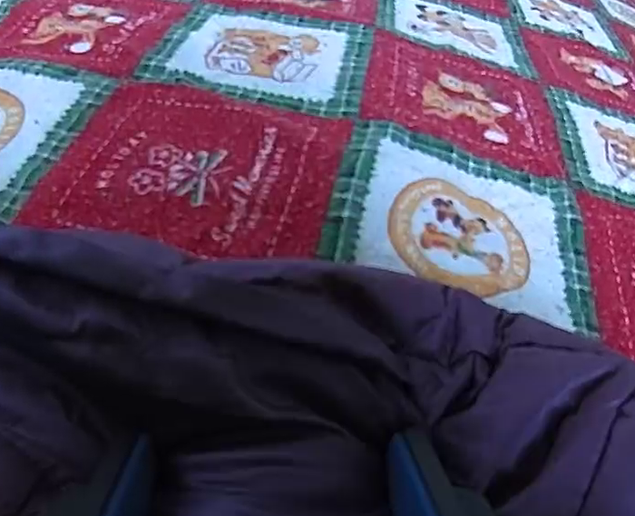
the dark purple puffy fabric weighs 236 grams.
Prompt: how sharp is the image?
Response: it's a bit soft and grainy, so the fine print is hard to read.

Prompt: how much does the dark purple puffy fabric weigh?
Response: it weighs 236 grams.

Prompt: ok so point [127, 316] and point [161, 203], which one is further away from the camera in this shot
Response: point [161, 203]

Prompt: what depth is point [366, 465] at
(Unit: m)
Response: 0.104 m

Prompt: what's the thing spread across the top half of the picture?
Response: a patchwork-style holiday fabric, maybe a blanket

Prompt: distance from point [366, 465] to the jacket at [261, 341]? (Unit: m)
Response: 0.032 m

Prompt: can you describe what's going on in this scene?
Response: a puffy dark purple piece of fabric, maybe a jacket, fills the lower part of the view. behind it is a checkered red and white cloth with green plaid borders and cartoon prints. two blue-edged gripper tips poke in at the bottom.

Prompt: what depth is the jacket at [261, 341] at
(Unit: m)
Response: 0.106 m

